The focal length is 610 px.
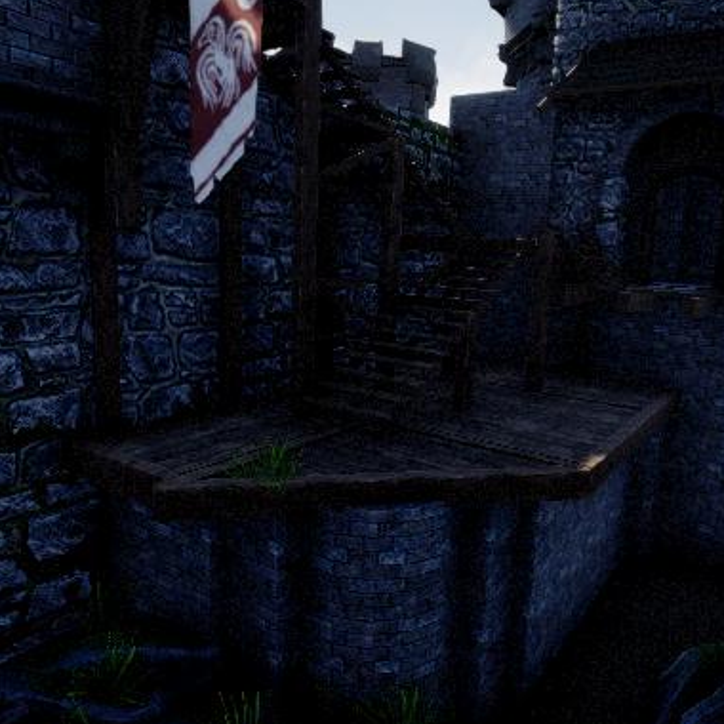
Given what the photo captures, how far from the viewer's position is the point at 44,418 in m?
8.61

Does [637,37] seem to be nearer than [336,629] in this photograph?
No

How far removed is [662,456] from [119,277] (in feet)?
39.0

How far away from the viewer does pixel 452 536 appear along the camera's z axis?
8.03m

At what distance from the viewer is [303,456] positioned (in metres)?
8.48

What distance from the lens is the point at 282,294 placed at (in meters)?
11.6

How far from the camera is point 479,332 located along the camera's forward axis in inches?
647

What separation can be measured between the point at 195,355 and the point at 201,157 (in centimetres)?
414

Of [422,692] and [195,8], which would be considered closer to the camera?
[195,8]

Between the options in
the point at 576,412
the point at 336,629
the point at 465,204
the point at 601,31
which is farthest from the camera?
the point at 465,204

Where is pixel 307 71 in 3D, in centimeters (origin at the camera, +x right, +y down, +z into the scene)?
(-74, -417, 885)

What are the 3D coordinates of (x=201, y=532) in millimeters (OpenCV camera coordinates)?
(-2030, 2201, 8161)

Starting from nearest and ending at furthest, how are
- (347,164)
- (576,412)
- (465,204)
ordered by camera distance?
(347,164) < (576,412) < (465,204)

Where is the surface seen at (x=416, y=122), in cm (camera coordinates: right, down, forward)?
(133, -562, 1422)

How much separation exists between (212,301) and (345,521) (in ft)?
15.3

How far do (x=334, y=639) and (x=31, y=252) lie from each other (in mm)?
6235

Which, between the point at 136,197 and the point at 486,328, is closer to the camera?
the point at 136,197

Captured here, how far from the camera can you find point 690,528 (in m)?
13.6

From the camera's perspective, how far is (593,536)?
37.5 ft

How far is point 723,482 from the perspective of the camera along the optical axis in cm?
1306

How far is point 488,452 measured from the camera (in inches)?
345

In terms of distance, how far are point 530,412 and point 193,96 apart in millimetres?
7530

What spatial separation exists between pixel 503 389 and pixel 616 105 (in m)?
7.22
